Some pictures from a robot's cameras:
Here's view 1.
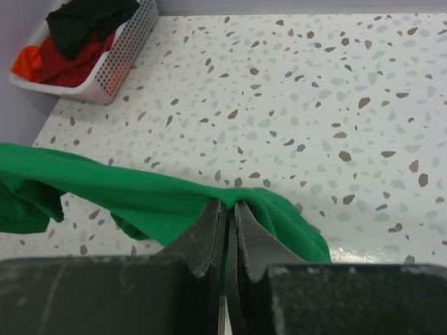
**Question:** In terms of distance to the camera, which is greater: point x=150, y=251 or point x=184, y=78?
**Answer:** Point x=184, y=78

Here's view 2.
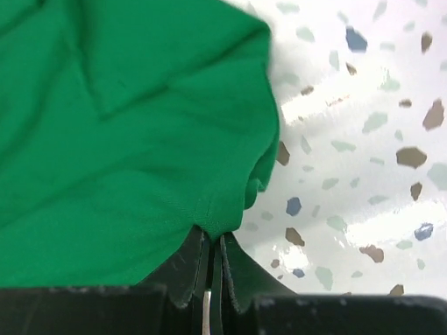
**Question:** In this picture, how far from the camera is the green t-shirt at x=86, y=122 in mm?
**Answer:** 316 millimeters

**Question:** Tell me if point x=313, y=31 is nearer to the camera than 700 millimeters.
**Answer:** Yep

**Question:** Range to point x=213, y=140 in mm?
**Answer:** 287 millimeters

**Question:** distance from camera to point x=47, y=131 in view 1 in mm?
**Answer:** 792 millimeters

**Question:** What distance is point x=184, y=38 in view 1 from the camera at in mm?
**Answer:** 755 millimeters

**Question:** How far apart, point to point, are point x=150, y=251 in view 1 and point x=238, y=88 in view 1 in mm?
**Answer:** 341 millimeters

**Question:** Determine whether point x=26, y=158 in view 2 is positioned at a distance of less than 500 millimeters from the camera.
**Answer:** Yep

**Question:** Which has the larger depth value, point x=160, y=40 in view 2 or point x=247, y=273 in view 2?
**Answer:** Point x=160, y=40 in view 2

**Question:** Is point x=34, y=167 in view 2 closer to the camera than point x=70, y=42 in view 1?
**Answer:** Yep

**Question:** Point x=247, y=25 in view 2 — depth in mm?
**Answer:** 283 millimeters

